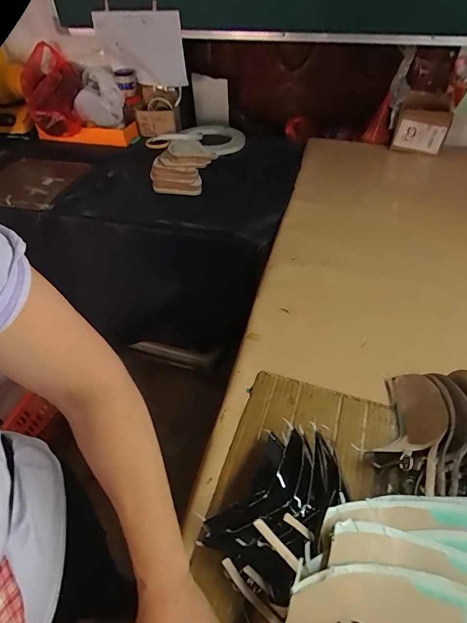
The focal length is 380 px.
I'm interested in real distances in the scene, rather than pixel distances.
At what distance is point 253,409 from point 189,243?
1.643ft

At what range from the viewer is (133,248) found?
1.005 metres

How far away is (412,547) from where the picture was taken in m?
0.382

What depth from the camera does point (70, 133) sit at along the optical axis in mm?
1286

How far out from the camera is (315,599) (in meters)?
0.350

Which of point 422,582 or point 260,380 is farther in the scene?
point 260,380

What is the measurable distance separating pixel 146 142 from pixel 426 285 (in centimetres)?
114.1

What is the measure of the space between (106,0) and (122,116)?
1.038ft

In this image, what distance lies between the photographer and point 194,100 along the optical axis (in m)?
1.419

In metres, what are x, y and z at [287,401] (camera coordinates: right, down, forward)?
(0.081, 0.136, 0.569)

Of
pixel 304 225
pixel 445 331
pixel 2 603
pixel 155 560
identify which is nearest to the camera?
pixel 2 603

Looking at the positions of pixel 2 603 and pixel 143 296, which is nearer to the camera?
pixel 2 603

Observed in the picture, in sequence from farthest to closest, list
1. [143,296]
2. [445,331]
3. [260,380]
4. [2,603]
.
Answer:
[445,331]
[143,296]
[260,380]
[2,603]

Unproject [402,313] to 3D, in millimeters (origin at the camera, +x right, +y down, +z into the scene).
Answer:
(681, 9, 1526)

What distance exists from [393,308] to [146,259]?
103.2 cm

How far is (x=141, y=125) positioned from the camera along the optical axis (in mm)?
1326

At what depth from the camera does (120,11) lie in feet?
3.831

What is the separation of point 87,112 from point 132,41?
0.272 metres

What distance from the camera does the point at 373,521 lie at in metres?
0.395

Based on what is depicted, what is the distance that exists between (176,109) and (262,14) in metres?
0.405

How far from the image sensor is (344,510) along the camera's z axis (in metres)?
0.395

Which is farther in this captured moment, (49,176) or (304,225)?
(49,176)

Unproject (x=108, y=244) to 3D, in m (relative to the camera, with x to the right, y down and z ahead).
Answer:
(-0.345, -0.184, 1.042)
